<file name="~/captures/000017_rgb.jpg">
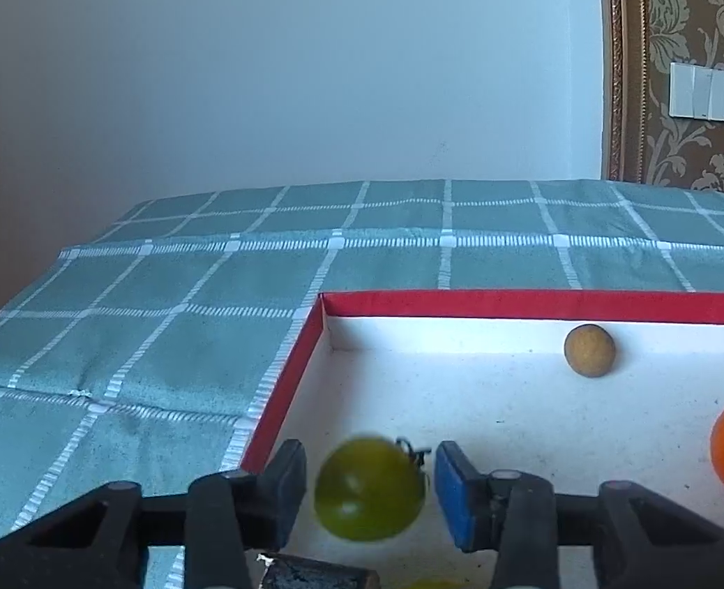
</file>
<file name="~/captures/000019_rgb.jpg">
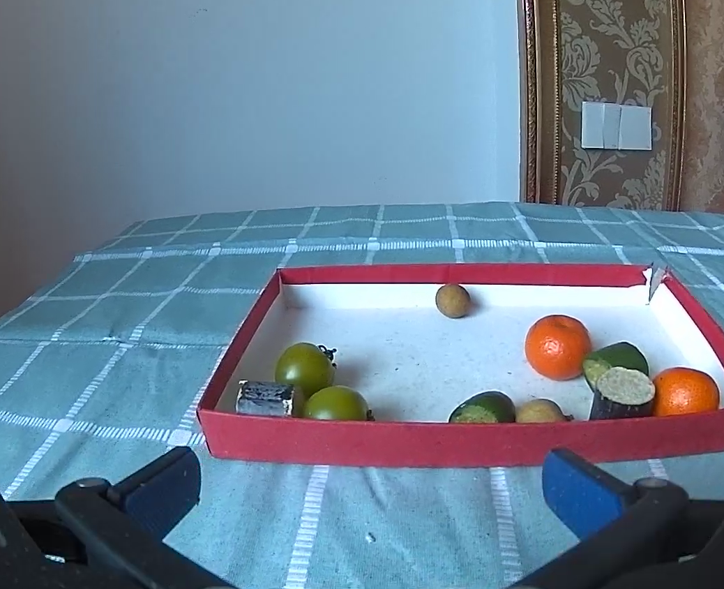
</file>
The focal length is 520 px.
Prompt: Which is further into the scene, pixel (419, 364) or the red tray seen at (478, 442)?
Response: pixel (419, 364)

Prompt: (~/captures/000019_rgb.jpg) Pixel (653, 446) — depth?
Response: 23.0 cm

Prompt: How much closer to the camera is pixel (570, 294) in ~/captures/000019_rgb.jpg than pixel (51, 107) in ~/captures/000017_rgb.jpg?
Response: 26.6 cm

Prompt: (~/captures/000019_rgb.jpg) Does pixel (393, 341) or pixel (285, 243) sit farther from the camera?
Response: pixel (285, 243)

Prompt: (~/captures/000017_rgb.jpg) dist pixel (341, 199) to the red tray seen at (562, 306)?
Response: 31.6 cm

